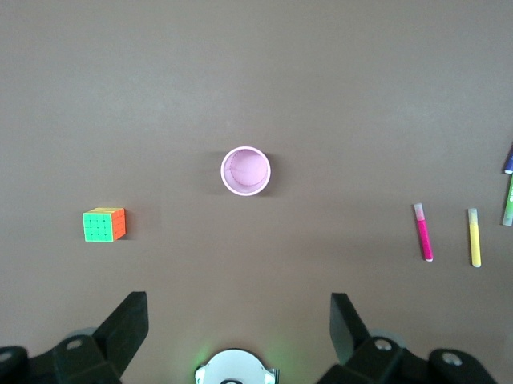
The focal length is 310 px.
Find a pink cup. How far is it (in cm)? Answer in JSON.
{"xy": [244, 167], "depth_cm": 64.9}
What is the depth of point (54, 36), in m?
0.625
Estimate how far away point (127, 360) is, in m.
0.128
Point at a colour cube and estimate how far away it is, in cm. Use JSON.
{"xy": [104, 223], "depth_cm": 62.5}
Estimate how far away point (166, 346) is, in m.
0.728
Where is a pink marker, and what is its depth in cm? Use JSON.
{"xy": [419, 212], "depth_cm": 65.8}
